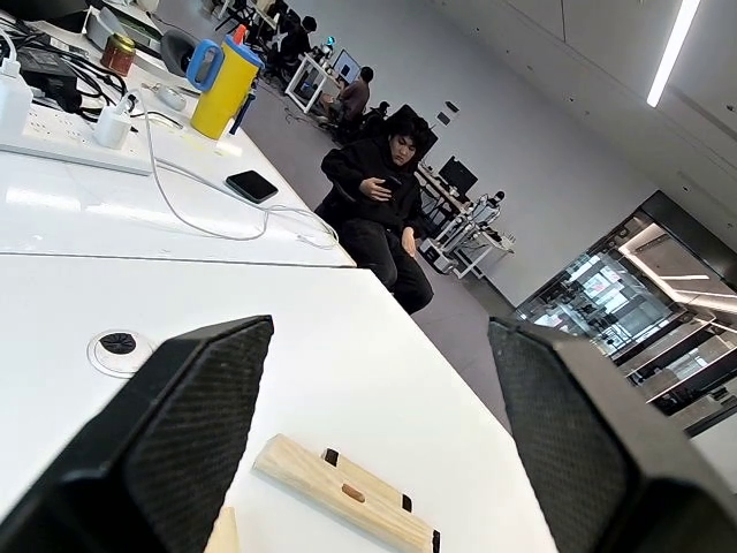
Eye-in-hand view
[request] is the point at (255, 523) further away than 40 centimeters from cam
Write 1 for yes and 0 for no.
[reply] 0
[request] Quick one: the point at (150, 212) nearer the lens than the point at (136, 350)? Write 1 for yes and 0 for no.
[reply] 0
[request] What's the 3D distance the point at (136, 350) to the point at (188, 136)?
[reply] 61.0 centimeters
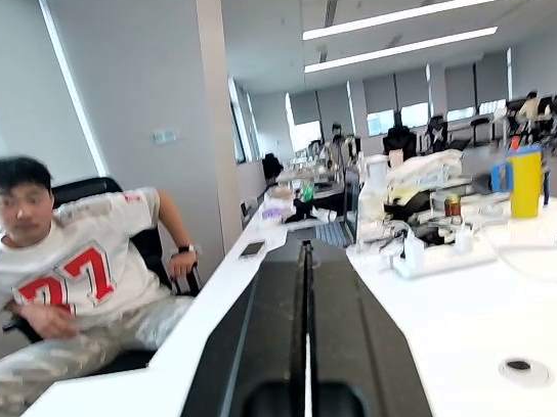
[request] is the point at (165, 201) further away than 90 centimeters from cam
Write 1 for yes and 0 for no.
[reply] 1
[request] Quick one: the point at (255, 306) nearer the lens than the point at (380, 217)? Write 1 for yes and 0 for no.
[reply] 1
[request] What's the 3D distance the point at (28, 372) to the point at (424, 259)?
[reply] 124.9 centimeters
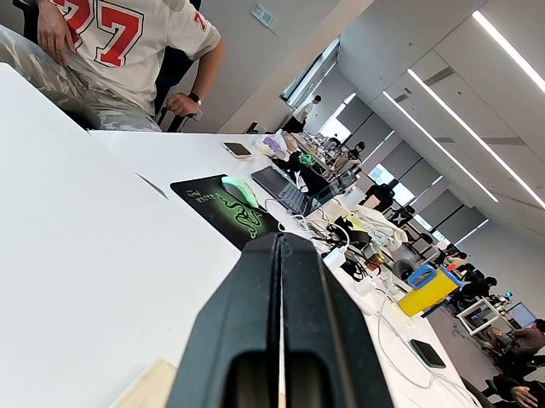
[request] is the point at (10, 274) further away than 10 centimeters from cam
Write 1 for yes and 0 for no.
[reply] 1
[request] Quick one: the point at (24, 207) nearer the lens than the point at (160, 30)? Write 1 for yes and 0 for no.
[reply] 1
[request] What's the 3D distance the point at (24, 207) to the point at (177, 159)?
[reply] 37.4 centimeters
